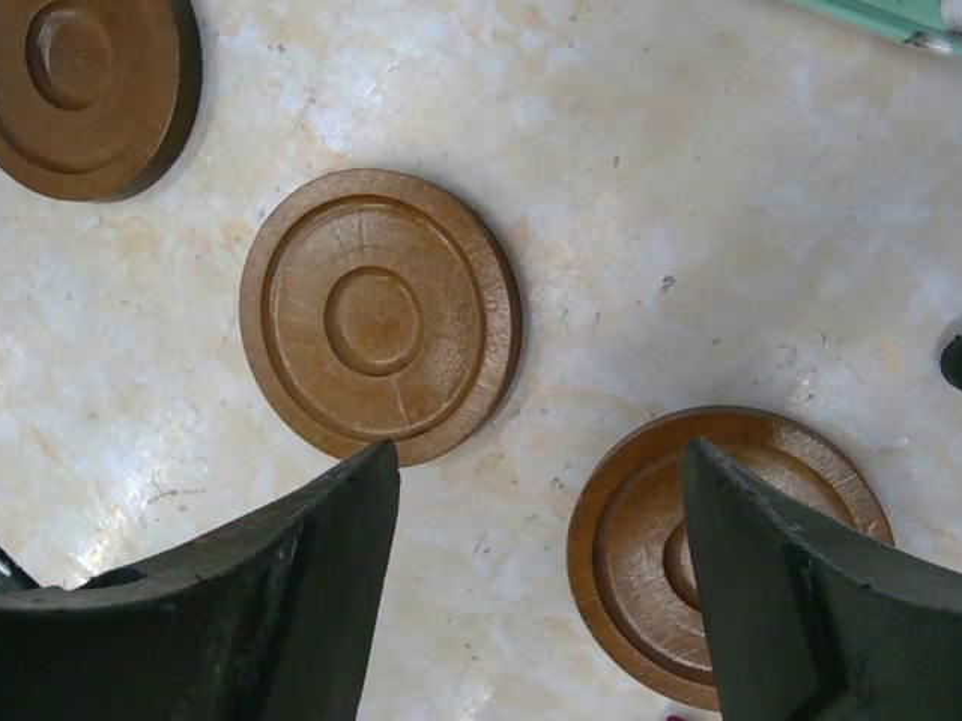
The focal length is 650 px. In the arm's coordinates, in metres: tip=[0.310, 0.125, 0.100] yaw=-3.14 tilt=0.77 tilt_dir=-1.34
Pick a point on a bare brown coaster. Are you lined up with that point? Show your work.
Bare brown coaster: pixel (75, 71)
Where the gripper would land if lowered vertically: (595, 393)
Error right in the picture ≈ -0.207 m
Error up in the picture ≈ 0.120 m
Picture right, in the arm's axes = (cos(yaw), sin(yaw)) = (cos(-3.14), sin(-3.14)) = (-1.000, -0.002)
Picture up, in the arm's axes = (-sin(yaw), cos(yaw)) = (0.002, -1.000)
Move = error right × picture right + error up × picture up = -0.207 × (-1.000, -0.002) + 0.120 × (0.002, -1.000) = (0.207, -0.120) m
Goal = tip + move = (0.310, 0.125) + (0.207, -0.120) = (0.517, 0.005) m
Distance to move = √(0.207² + (-0.120)²) = 0.239 m
Lined up (within 0.02 m)? 0.239 ≥ 0.02, so no
